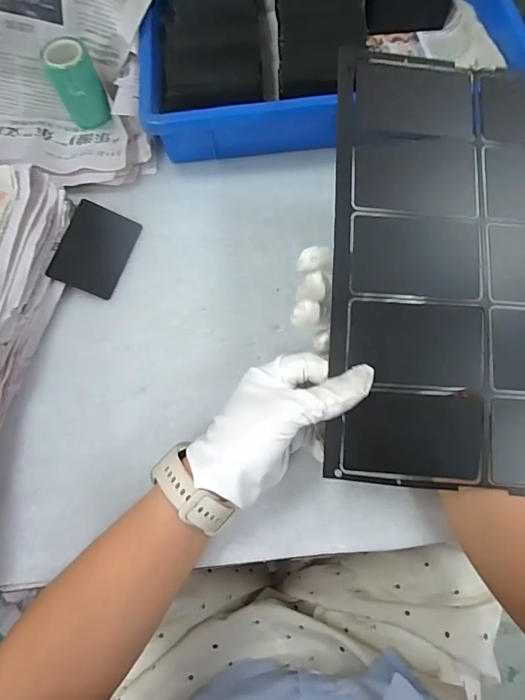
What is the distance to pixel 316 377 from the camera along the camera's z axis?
265 millimetres

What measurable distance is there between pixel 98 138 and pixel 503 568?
508 millimetres

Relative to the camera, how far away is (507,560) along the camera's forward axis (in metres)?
0.256

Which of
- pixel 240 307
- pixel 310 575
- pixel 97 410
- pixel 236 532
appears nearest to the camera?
pixel 236 532

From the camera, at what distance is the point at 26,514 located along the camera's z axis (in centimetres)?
30.3

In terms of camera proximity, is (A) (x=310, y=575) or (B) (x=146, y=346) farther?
(A) (x=310, y=575)

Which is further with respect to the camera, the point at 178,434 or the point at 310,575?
the point at 310,575

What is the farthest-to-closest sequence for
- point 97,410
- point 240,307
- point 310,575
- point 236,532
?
1. point 310,575
2. point 240,307
3. point 97,410
4. point 236,532

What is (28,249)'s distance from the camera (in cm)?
33.5

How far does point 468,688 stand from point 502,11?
662 millimetres

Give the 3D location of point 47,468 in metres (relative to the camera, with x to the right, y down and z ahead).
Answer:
(-0.168, 0.093, 0.311)

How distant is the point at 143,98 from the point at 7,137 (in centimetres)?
14.7

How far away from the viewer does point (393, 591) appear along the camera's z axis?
1.217ft

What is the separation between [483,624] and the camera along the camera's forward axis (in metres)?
0.355

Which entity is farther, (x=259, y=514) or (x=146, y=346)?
(x=146, y=346)

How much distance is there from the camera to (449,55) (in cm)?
44.5

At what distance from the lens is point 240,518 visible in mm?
294

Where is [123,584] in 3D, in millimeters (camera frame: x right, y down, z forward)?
(-85, 143, 244)

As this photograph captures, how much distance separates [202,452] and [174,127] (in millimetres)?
297

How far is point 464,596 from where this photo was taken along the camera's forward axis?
1.182 feet

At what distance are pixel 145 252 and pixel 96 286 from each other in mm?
55

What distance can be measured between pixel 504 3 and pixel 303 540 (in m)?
0.531

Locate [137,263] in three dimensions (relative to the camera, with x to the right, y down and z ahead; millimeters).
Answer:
(-117, -82, 374)
